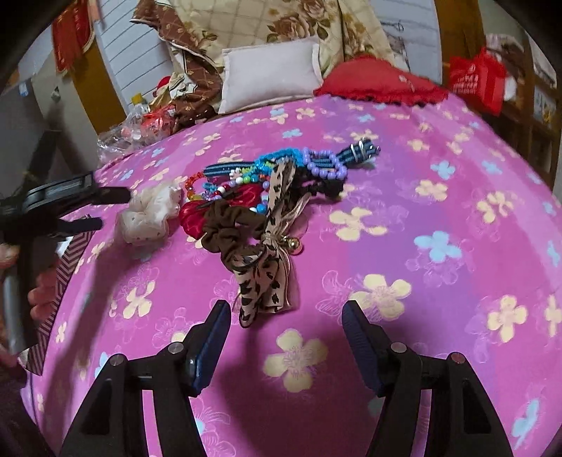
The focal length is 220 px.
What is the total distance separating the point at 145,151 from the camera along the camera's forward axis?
57.4 centimetres

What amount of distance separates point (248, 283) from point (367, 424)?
0.115 meters

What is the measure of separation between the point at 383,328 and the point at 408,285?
38 mm

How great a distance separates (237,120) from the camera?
47.9 cm

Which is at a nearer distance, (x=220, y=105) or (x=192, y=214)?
(x=192, y=214)

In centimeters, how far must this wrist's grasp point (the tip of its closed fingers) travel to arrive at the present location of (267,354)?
3.5

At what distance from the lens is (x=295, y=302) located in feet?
0.501

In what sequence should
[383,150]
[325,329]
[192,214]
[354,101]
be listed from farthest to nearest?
1. [354,101]
2. [383,150]
3. [192,214]
4. [325,329]

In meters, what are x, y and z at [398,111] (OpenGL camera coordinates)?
(0.256, 0.304, -0.358)

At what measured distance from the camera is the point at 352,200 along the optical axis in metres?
0.207

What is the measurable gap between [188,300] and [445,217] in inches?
10.00

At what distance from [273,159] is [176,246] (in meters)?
0.158

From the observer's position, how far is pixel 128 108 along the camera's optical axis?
837mm

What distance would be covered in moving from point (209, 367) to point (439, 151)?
0.366 meters

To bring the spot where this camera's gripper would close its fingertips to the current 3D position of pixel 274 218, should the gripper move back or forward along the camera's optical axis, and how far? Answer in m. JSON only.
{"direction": "forward", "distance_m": 0.047}

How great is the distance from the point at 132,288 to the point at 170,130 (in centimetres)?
82.0

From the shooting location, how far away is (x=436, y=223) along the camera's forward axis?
16.6 centimetres

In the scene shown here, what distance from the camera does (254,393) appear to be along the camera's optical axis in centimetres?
11.6

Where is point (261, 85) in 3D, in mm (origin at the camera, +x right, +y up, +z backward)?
(-80, 604, -632)

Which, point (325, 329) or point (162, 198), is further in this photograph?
point (162, 198)

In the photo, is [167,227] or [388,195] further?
[167,227]

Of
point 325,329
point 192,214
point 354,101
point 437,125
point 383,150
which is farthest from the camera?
point 354,101

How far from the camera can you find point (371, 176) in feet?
0.739

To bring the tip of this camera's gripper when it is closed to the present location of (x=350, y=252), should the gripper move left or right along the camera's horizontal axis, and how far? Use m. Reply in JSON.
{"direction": "right", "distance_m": 0.053}

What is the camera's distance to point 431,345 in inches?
4.23

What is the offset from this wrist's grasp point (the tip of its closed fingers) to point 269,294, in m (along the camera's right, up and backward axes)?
(-0.010, 0.006, -0.014)

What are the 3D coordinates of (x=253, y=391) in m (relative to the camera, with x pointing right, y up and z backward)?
(-0.019, -0.091, -0.117)
